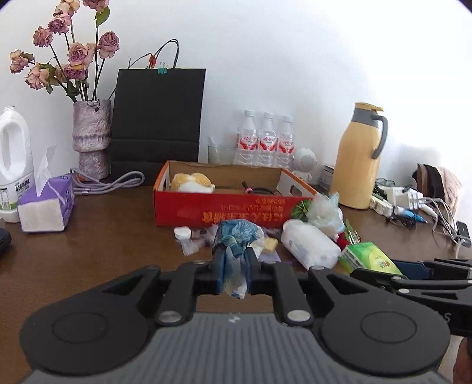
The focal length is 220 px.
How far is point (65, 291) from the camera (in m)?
0.20
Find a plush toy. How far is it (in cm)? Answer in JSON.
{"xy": [192, 183], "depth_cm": 47.3}
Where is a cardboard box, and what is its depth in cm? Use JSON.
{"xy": [174, 208], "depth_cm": 37.5}
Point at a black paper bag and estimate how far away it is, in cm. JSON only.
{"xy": [158, 108], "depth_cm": 52.2}
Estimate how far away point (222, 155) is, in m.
0.65
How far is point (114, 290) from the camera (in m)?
0.07
